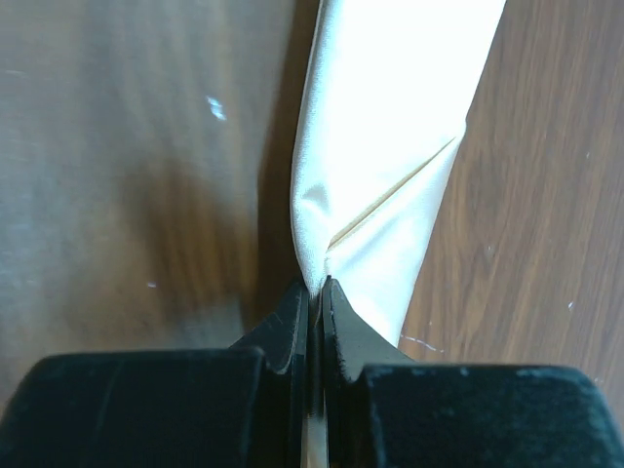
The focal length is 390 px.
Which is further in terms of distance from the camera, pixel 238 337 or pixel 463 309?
pixel 463 309

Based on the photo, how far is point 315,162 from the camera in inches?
5.79

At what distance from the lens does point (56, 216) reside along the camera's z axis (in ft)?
0.39

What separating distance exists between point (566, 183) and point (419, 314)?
5.11 inches

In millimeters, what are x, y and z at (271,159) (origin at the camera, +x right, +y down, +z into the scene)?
(-18, -31, 147)

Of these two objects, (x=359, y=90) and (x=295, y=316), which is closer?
(x=295, y=316)

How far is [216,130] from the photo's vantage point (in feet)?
0.44

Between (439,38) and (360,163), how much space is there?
0.07 metres

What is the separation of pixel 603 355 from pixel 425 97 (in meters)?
0.31

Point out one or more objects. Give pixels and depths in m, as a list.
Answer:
- case (389, 116): 0.161 m

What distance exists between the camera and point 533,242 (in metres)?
0.24

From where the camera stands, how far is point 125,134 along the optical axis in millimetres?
122

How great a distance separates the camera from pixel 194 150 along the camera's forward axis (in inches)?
5.24

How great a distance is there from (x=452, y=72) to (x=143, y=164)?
0.448 feet

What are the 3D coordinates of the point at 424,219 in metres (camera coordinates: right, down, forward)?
(0.051, -0.010, 0.186)

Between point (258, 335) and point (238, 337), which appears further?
point (238, 337)

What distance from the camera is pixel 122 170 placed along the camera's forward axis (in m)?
0.12

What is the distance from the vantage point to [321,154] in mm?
148
